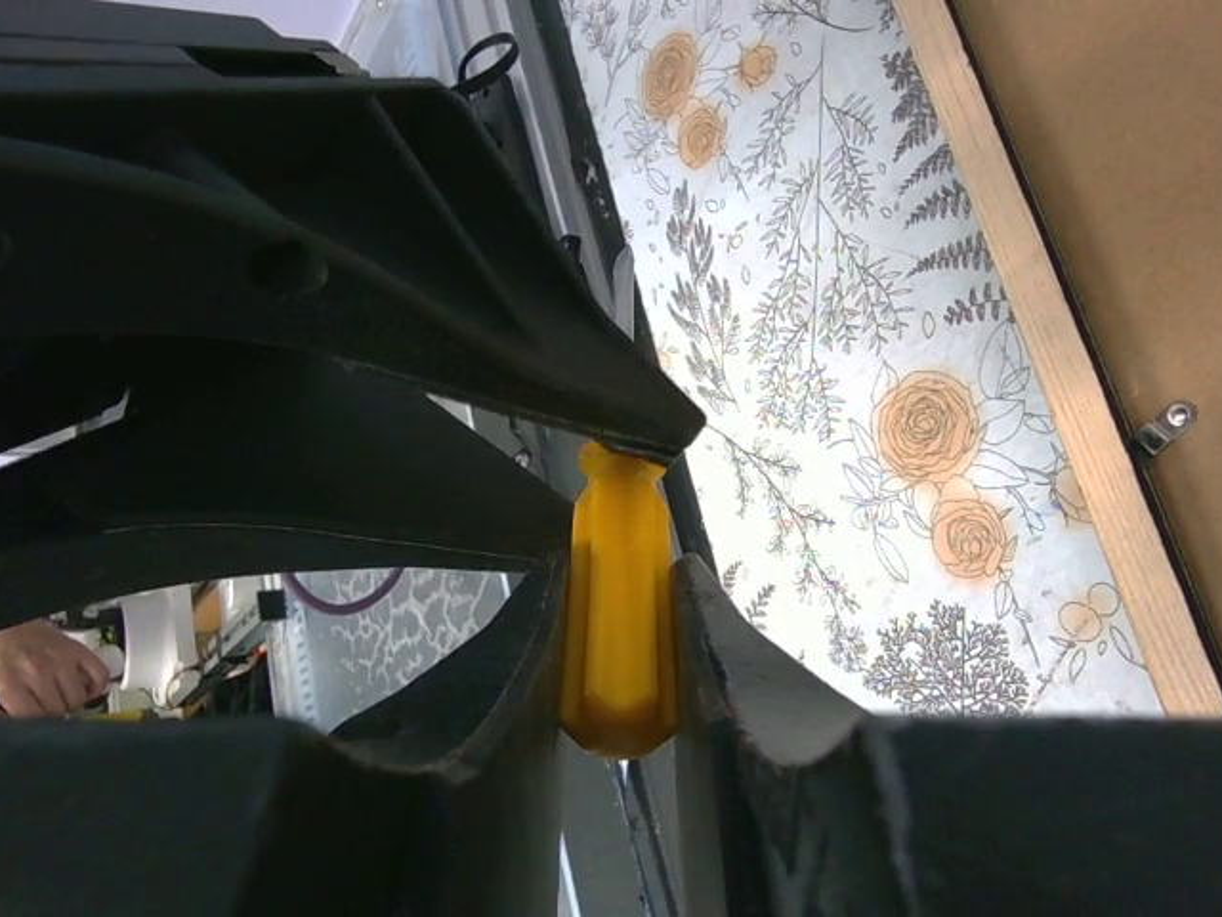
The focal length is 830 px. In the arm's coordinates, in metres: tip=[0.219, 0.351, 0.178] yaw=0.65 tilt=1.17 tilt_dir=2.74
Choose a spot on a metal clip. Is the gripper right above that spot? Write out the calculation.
Metal clip: pixel (1173, 421)
Spot straight below the gripper: (1038, 540)
Gap right in the image ≈ 0.042 m
Gap up in the image ≈ 0.034 m
Image right, in the arm's axes = (cos(yaw), sin(yaw)) = (cos(0.65), sin(0.65)) = (0.796, 0.605)
Image up, in the arm's axes = (-sin(yaw), cos(yaw)) = (-0.605, 0.796)
Move = gap right · image right + gap up · image up = 0.042 · (0.796, 0.605) + 0.034 · (-0.605, 0.796) = (0.013, 0.052) m
New position = tip + move = (0.219, 0.351) + (0.013, 0.052) = (0.232, 0.403) m
Distance to move = √(0.013² + 0.052²) = 0.054 m
Lined up (within 0.02 m)? 0.054 ≥ 0.02, so no
